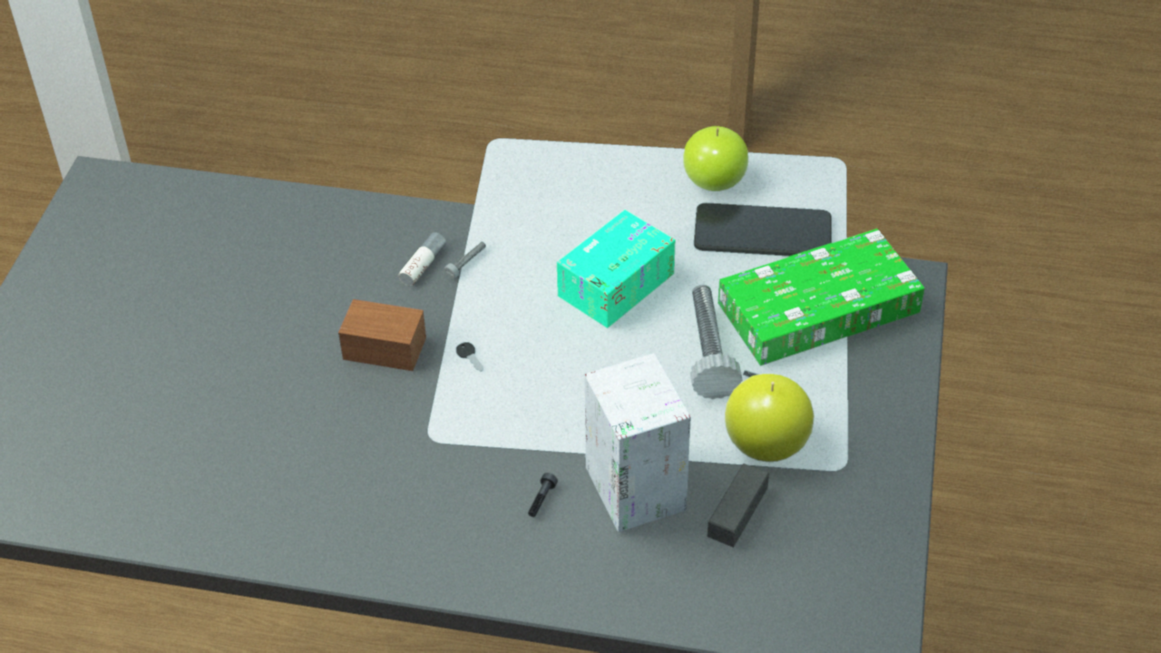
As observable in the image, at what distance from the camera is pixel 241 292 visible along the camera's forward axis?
1.756m

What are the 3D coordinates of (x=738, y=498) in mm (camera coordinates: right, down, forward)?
(140, 152, 1539)

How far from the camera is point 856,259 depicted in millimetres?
1725

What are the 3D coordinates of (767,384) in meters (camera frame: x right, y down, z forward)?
(0.168, 0.053, 1.562)

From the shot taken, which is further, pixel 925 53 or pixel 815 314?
pixel 925 53

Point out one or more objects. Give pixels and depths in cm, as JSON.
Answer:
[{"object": "box", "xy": [637, 441], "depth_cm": 146.0}]

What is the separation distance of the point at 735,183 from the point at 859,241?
158 mm

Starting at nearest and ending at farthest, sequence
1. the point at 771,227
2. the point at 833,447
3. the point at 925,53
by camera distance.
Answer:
the point at 833,447, the point at 771,227, the point at 925,53

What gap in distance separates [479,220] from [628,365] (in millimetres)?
379

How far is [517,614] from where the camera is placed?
1487 millimetres

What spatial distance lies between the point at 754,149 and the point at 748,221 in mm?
1544

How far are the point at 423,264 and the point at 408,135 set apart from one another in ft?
5.382

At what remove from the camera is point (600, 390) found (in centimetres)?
148.6

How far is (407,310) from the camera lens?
168.2 centimetres

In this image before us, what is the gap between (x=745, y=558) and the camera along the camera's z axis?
5.002 feet

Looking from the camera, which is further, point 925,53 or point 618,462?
point 925,53

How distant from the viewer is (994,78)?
346.2cm

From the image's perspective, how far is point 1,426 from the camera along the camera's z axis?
163.8 centimetres
